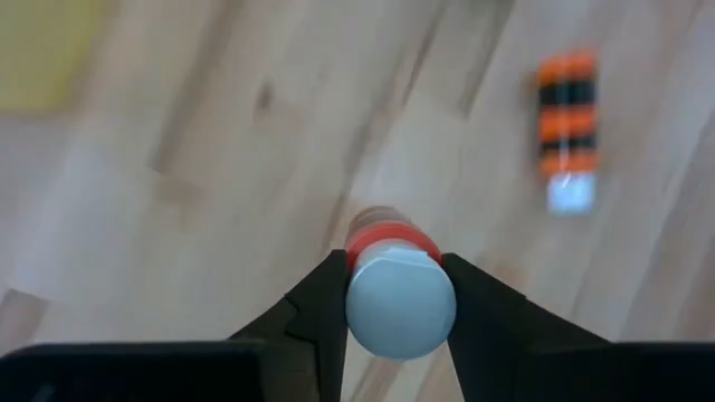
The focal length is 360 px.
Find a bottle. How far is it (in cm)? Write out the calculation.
Location: (399, 296)
Edges: (348, 284), (451, 283)
Apparent span = sqrt((451 - 348)^2 + (284 - 283)^2) = 103 px
Physical span ≈ 2.4 cm
Distance from the camera = focal length * physical span / apparent span = 360 * 2.4 / 103 = 8.4 cm
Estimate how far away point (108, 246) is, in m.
0.217
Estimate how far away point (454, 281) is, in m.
0.088
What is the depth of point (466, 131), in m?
0.246
